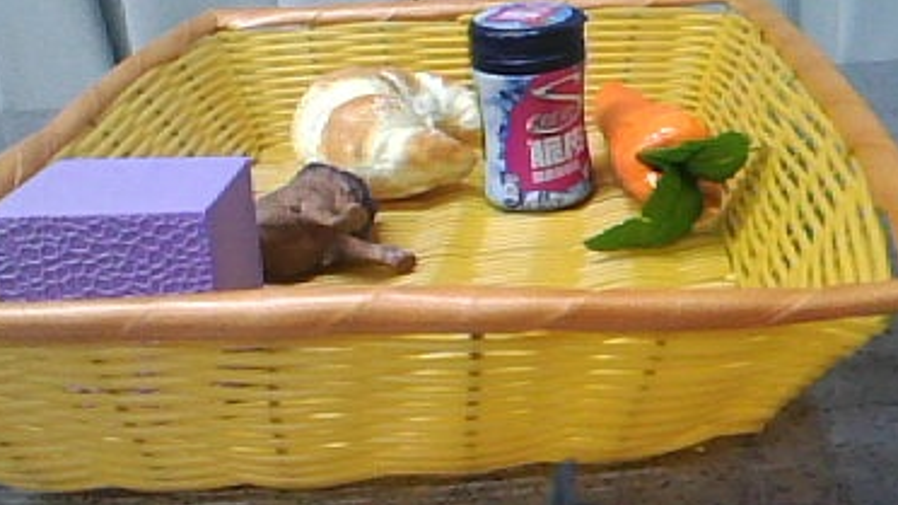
- Report the longest visible dimension of the dark can @ (529, 42).
1: 12.1cm 2: 8.5cm
- 2
- Hey, how wide's the dark can @ (529, 42)?
1: 6.0cm 2: 4.1cm
- 2
- Tell me how far into the scene the bread roll @ (399, 126) sits, measured from the camera.
1: 50.3cm 2: 83.8cm
- 1
